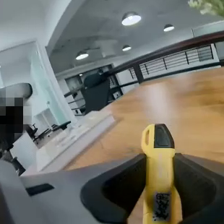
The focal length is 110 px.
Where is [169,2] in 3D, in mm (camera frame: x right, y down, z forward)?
(2032, -5030, 3116)

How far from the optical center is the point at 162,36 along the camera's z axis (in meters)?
5.117

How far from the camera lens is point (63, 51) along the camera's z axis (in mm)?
4853

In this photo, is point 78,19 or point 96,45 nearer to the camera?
point 78,19

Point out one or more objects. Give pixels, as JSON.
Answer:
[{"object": "yellow utility knife", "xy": [157, 203]}]

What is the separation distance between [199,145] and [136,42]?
781.0cm

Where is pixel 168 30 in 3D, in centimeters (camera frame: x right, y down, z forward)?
(280.9, -469.8, 466.1)

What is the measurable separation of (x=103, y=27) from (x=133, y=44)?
2.701 meters

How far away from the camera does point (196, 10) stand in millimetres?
2963

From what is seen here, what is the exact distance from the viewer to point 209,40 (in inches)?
18.08

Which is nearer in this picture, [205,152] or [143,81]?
[205,152]

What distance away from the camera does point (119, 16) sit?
13.140ft

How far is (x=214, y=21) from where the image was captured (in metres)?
2.776

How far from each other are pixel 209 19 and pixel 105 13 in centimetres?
515.9

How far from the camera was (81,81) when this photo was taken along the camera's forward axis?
22.598 ft

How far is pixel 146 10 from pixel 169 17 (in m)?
1.545

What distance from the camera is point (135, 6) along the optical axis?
3377 millimetres

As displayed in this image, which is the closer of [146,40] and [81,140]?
[81,140]
